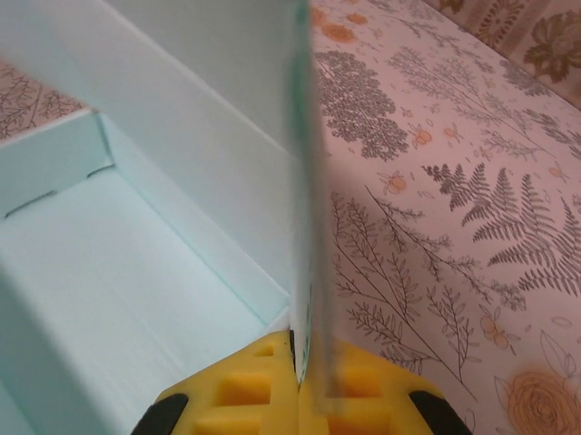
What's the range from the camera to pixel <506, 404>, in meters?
0.180 meters
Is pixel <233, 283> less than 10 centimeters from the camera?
no
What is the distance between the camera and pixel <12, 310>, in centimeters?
16.5 centimeters
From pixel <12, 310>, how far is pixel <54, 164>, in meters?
0.076 meters
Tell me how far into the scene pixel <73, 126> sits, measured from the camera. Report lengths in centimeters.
18.1 centimeters
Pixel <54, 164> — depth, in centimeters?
18.7 centimeters
